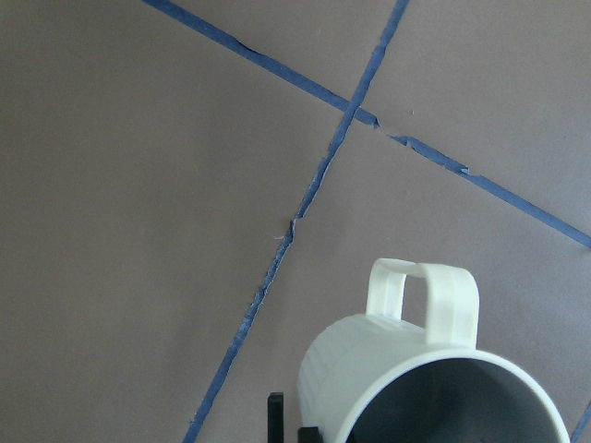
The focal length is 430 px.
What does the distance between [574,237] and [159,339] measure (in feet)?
1.35

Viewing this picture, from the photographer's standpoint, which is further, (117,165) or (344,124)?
(344,124)

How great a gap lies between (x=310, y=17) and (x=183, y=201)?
18.2 centimetres

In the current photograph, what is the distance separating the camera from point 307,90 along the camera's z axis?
0.36 metres

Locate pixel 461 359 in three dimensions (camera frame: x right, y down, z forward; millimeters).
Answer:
(77, 63, 199)

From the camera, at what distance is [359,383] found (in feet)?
0.50

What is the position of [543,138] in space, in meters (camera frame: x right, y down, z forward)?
(0.234, -0.081, 0.405)

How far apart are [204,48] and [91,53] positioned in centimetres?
8.4

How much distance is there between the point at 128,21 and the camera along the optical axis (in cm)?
32.4

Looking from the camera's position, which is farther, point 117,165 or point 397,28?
point 397,28

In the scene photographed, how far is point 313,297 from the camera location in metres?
0.39

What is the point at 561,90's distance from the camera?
401 mm

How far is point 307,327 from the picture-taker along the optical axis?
39.1 cm

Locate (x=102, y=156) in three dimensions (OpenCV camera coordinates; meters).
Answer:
(-0.151, -0.053, 0.336)

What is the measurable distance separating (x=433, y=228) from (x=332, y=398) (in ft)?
0.88

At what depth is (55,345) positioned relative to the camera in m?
0.35

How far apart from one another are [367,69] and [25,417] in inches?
16.13

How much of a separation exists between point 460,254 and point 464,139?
10.7 centimetres

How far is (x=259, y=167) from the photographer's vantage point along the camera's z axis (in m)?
0.36

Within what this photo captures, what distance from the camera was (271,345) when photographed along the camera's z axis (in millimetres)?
387
